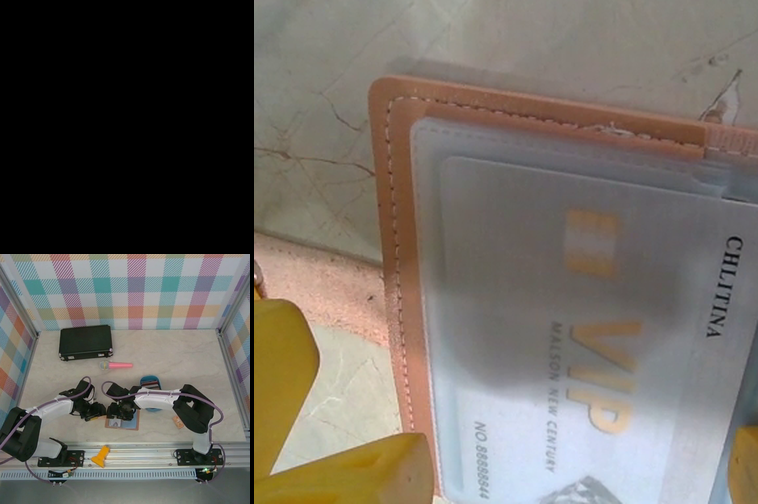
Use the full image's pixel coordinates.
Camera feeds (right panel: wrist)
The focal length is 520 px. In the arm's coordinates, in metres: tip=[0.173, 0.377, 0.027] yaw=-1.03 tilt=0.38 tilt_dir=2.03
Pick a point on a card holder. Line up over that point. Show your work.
Card holder: at (400, 277)
Spot straight below the gripper: (597, 424)
Gap right in the image: about -0.043 m
Gap up in the image: about 0.026 m
Image right, in the arm's axes = (cos(yaw), sin(yaw)) = (cos(-1.03), sin(-1.03)) = (0.515, -0.857)
Image up, in the arm's axes = (-sin(yaw), cos(yaw)) = (0.857, 0.515)
Move = gap right * image right + gap up * image up = -0.043 * (0.515, -0.857) + 0.026 * (0.857, 0.515) = (0.000, 0.050) m
Target = tip + move = (0.173, 0.377) + (0.000, 0.050) = (0.173, 0.427) m
Length of the move = sqrt(0.000^2 + 0.050^2) = 0.050 m
Lined up before the move (within 0.02 m)? 0.050 >= 0.02, so no
